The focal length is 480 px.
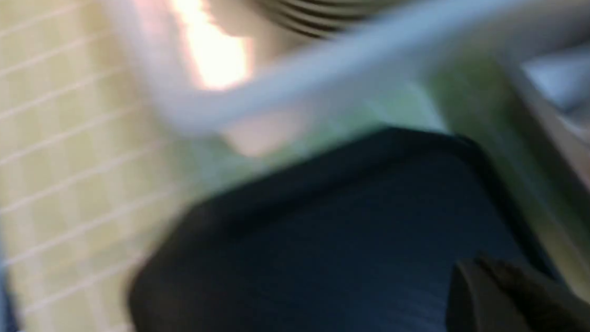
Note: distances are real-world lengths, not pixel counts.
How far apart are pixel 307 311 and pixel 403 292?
0.08 m

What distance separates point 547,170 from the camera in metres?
0.41

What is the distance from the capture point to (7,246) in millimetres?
424

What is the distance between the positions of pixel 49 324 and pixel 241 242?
16.7 centimetres

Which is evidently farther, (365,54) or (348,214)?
(348,214)

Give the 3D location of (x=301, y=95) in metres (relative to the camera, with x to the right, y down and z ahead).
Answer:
(0.004, -0.043, 0.295)

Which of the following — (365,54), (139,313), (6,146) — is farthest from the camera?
(6,146)

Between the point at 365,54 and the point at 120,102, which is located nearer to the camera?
the point at 365,54

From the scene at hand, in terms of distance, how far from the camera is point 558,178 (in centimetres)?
40.2

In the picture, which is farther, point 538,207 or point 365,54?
point 538,207

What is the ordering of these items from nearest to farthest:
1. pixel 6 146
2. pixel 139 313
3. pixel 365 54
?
pixel 365 54, pixel 139 313, pixel 6 146

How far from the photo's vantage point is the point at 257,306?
15.05 inches

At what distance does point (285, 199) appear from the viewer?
15.50 inches

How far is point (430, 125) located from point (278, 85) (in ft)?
0.63

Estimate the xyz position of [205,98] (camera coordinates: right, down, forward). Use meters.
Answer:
(-0.055, -0.042, 0.298)

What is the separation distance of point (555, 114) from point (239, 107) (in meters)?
0.22

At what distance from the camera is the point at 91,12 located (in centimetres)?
51.8

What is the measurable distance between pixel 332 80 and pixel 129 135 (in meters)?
0.24

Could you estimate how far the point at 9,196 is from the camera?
0.44 meters

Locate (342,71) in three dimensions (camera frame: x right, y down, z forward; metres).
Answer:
(0.029, -0.059, 0.295)

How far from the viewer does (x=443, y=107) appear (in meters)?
0.43

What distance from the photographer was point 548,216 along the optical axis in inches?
15.38

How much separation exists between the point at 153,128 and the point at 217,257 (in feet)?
0.47
